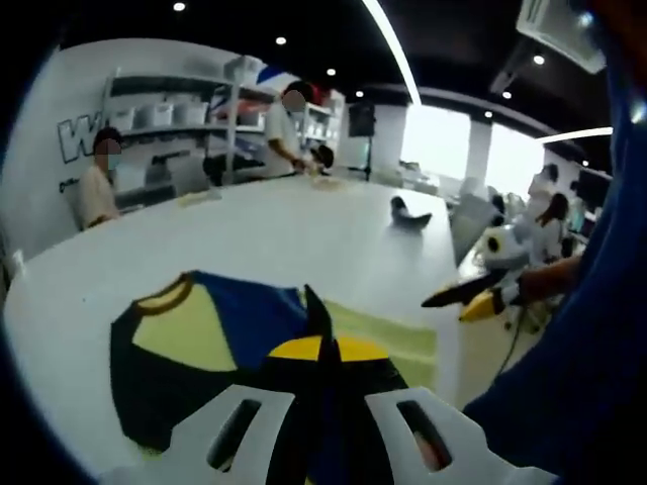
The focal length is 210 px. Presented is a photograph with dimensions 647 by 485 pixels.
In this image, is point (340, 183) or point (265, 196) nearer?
point (265, 196)

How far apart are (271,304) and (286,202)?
66.4 centimetres

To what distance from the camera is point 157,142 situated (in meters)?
1.756

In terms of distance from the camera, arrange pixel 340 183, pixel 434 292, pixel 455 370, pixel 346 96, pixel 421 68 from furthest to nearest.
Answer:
pixel 346 96, pixel 421 68, pixel 340 183, pixel 434 292, pixel 455 370

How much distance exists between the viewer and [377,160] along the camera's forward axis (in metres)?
5.457

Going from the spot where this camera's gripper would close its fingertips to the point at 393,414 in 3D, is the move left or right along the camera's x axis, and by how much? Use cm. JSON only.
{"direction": "right", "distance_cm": 2.2}

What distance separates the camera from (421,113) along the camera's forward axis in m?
4.549

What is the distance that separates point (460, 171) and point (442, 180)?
57.8cm

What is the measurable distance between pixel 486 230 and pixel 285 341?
0.338 metres

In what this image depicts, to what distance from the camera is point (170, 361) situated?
18.4 centimetres

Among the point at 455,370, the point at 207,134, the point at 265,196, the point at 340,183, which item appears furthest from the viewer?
the point at 207,134

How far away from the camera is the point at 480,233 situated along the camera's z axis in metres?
0.732

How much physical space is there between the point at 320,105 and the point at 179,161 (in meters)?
3.899

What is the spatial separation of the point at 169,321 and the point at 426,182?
11.352 feet

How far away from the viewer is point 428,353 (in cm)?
24.8

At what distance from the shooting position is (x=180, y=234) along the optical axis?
522 mm

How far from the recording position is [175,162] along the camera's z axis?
4.294ft

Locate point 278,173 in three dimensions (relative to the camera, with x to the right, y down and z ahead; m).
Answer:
(-0.413, -0.570, 1.676)

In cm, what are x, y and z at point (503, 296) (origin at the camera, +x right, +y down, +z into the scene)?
(21.5, 6.6, 19.3)

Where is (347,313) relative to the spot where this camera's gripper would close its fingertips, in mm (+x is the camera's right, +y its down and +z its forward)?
(32, 61, 200)

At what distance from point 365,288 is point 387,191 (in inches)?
48.67

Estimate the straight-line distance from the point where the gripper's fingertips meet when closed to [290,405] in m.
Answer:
0.075

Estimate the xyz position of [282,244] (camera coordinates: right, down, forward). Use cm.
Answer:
(-11.7, 0.4, 53.8)

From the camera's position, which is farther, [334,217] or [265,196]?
[265,196]

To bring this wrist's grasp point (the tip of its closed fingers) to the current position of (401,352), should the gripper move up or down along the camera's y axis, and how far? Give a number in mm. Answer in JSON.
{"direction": "down", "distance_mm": 98}

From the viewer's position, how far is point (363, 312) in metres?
0.328
